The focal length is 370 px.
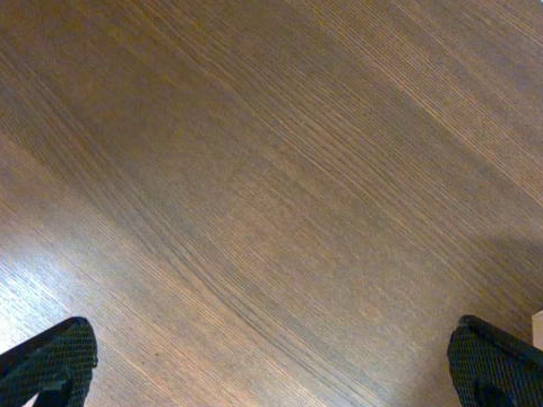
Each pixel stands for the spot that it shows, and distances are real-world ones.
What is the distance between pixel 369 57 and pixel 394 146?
89 millimetres

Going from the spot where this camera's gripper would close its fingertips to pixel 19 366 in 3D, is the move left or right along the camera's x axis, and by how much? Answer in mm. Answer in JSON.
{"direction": "left", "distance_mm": 48}

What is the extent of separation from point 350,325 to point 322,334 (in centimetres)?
2.8

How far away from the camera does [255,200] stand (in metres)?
0.359

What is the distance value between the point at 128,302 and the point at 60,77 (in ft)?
0.774

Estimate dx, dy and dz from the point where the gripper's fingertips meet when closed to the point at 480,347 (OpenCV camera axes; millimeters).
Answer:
(46, -2, -14)

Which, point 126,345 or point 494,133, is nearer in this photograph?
point 494,133

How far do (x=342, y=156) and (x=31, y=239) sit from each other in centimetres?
32.3

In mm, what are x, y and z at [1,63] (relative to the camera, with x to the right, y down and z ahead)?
(-273, -142, 375)

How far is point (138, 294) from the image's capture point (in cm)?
36.8

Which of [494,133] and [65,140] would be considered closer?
[494,133]

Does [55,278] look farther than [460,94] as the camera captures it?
Yes

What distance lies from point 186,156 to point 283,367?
22.9cm

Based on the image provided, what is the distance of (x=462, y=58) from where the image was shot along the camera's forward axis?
345 millimetres

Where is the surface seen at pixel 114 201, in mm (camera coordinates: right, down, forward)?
(-156, -2, 369)

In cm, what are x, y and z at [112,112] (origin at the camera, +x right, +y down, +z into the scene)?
(-15.8, -9.1, 36.8)

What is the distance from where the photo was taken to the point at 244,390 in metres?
0.361

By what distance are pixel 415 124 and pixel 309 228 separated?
143 millimetres

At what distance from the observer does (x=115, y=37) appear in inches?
14.47

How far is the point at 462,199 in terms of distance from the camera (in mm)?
347

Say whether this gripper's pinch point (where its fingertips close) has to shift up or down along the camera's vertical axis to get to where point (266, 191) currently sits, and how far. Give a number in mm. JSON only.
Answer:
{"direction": "up", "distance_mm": 46}

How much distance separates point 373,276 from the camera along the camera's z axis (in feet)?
1.156

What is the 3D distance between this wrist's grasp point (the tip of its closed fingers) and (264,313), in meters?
0.275

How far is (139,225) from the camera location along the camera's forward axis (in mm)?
367

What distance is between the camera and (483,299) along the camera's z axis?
0.346 meters
